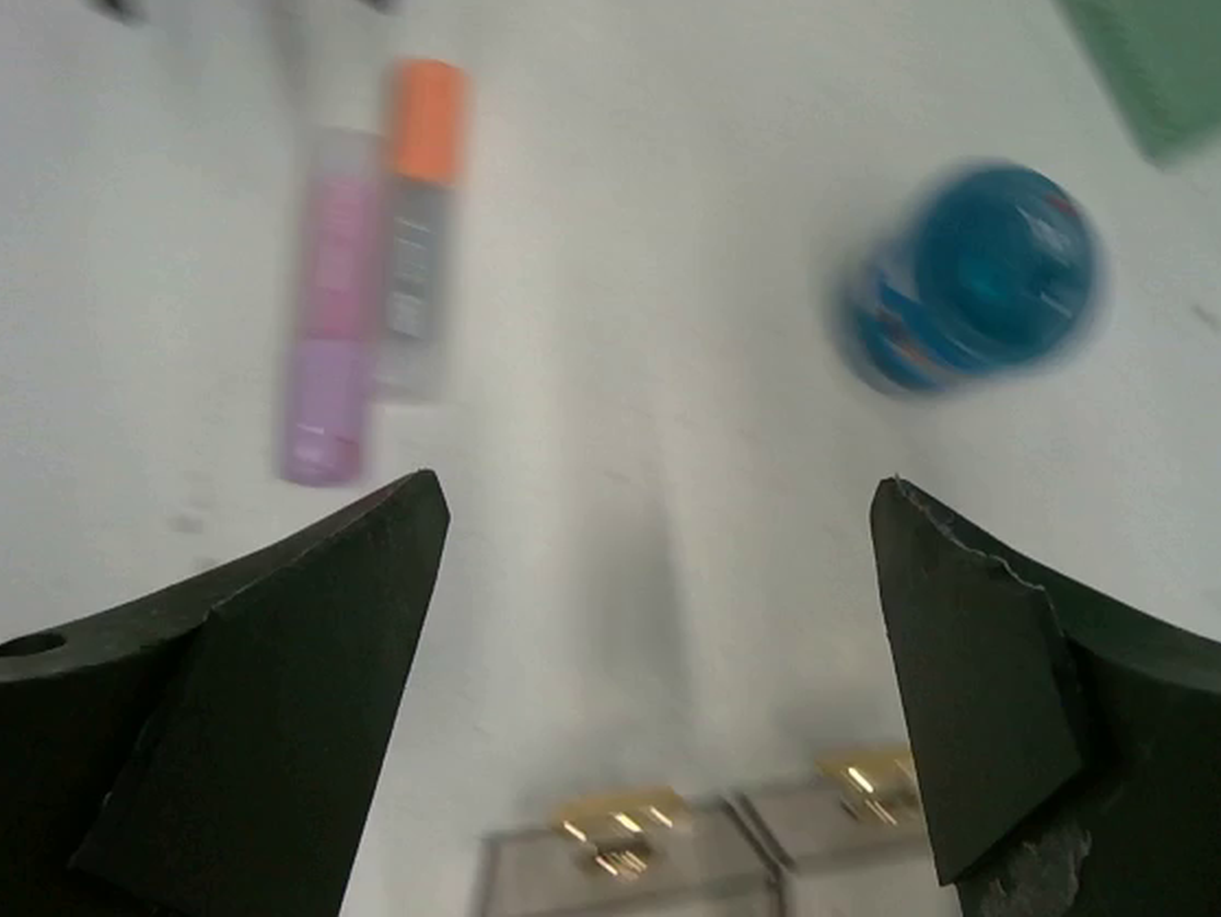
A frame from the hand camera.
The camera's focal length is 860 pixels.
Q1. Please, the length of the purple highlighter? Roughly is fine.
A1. 12 cm

